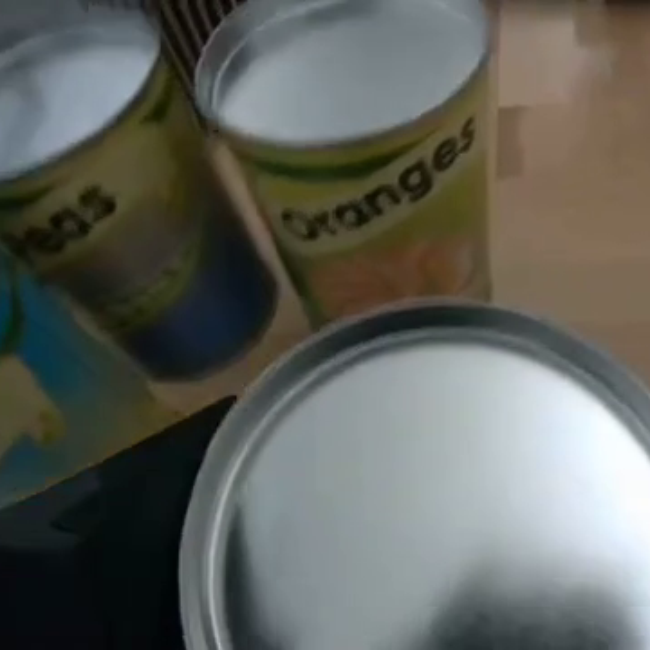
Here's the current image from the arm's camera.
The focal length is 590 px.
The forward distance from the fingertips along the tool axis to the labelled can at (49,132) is 4.0 centimeters.
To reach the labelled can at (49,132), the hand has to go left.
